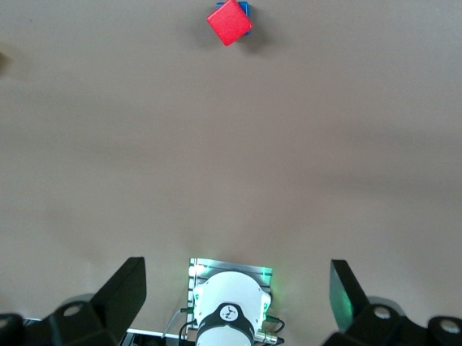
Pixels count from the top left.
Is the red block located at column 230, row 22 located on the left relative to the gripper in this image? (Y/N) Y
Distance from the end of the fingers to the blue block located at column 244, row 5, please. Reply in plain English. Distance from the fingertips to the blue block located at column 244, row 5: 17.4 inches.
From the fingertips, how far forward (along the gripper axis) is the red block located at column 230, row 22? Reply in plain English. Counting only the direction the gripper points, the red block located at column 230, row 22 is ahead of the jaw tips by 12.6 inches.
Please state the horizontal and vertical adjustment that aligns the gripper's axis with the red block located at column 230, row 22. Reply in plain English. The in-plane displacement from the gripper axis to the red block located at column 230, row 22 amounts to 1.3 inches left and 8.5 inches up.
